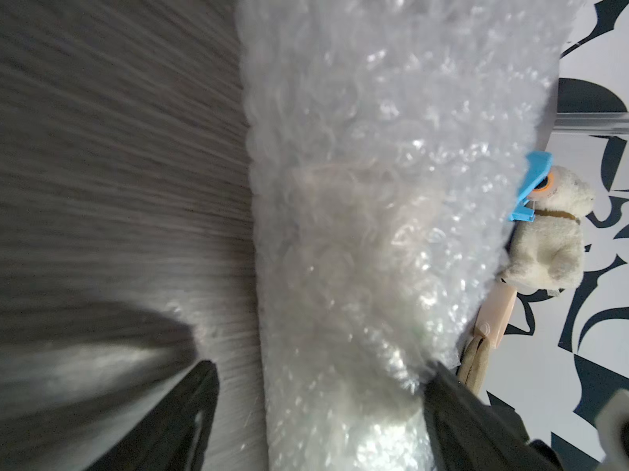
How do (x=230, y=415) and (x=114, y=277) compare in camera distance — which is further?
(x=230, y=415)

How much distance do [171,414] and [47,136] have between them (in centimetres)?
6.7

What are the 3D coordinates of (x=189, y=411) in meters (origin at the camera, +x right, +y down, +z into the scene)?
(-0.035, 0.046, 0.074)

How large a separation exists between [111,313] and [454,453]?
108mm

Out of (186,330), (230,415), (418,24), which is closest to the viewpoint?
(418,24)

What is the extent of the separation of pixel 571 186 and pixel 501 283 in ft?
0.686

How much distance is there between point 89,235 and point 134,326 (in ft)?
0.097

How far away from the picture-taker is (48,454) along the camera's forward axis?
72mm

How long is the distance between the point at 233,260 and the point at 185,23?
68mm

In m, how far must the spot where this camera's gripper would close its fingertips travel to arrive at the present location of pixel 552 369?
0.768

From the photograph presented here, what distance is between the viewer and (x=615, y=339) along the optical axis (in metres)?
0.551

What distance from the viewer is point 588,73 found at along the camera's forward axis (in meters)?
0.515

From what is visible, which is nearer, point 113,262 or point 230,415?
point 113,262

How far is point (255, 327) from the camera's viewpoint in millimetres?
115

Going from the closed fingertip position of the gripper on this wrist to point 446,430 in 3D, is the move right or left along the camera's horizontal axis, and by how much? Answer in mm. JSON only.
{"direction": "right", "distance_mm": 43}

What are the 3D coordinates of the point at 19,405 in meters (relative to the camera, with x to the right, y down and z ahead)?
(-0.074, 0.040, 0.065)

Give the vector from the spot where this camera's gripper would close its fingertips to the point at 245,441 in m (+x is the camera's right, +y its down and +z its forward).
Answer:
(-0.032, 0.046, 0.034)

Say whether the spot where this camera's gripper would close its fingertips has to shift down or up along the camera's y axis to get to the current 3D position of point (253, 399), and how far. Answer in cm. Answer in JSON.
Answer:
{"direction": "down", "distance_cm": 2.5}

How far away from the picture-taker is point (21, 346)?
0.204 ft

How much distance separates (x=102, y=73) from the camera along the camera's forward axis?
0.059 meters

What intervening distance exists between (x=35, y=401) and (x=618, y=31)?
2.468 feet

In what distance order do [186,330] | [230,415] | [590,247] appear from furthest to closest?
1. [590,247]
2. [230,415]
3. [186,330]

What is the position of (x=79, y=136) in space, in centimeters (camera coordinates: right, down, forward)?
(-5.4, -2.1, 5.9)

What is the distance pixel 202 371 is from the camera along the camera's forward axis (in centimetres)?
8.4

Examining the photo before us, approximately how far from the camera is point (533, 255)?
20.50 inches

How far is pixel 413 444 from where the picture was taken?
99 millimetres

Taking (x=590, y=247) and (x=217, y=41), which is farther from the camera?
(x=590, y=247)
